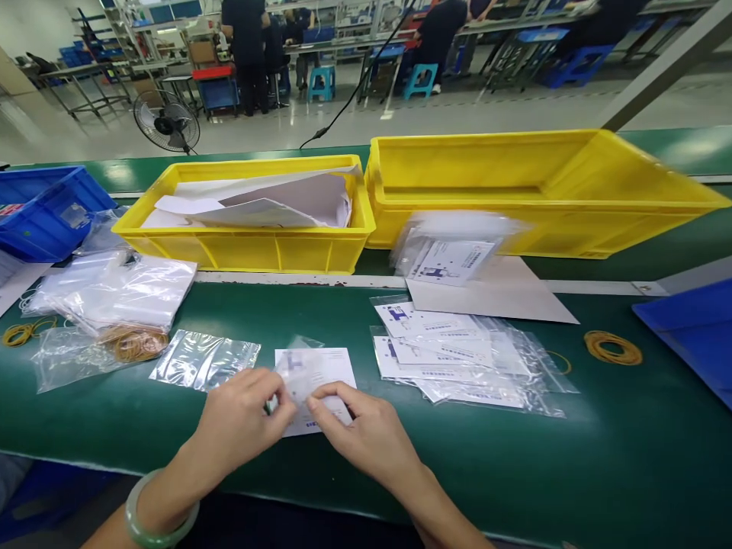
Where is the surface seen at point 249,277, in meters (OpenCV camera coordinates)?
(-0.239, 0.009, 0.474)

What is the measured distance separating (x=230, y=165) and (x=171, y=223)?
288 millimetres

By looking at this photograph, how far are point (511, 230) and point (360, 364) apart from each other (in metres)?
0.360

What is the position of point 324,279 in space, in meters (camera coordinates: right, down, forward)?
(-0.083, 0.013, 0.513)

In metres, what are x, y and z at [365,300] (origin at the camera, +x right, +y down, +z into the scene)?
(-0.004, 0.067, 0.496)

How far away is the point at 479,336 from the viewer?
48.2 centimetres

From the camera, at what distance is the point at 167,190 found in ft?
1.478

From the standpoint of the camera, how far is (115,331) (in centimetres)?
29.6

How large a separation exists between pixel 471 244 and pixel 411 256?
0.088 m

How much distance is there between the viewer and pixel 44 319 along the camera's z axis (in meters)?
0.295

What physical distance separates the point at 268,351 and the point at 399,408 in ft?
0.694

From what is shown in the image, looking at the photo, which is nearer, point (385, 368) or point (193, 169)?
point (385, 368)

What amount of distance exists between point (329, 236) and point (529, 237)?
0.415 metres

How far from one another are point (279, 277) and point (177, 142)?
1359 mm

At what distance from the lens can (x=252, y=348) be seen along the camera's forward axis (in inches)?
14.80

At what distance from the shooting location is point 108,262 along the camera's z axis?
383mm

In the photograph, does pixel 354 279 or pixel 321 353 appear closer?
pixel 321 353

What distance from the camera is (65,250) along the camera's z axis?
0.383 m

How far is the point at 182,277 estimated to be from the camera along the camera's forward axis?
0.409 metres

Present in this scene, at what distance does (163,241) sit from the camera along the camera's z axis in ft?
1.397
